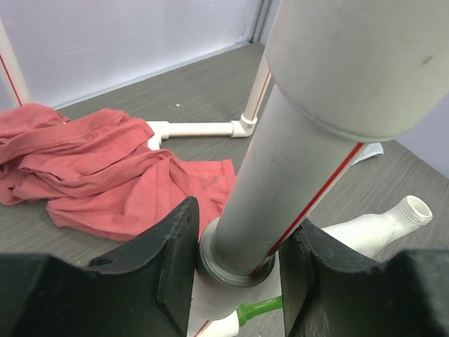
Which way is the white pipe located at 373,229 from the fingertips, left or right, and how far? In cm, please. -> 8.3 to the right
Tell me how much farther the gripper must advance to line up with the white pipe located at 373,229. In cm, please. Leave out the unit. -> 0.8
